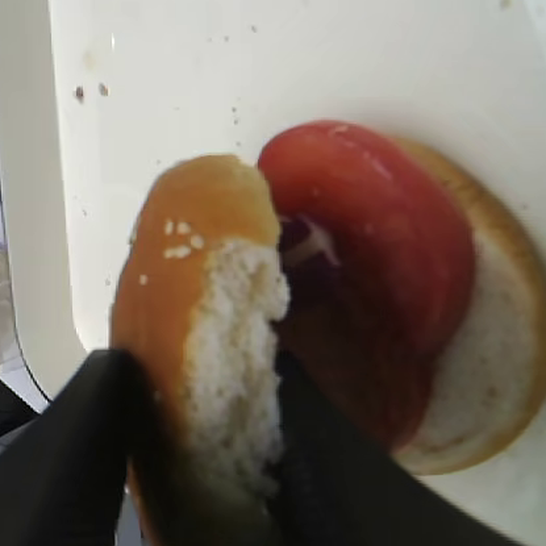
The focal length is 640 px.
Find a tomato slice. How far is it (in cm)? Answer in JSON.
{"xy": [396, 308], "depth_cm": 13.3}
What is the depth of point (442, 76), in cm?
14.1
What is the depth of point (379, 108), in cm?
15.4
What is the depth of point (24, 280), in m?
0.274
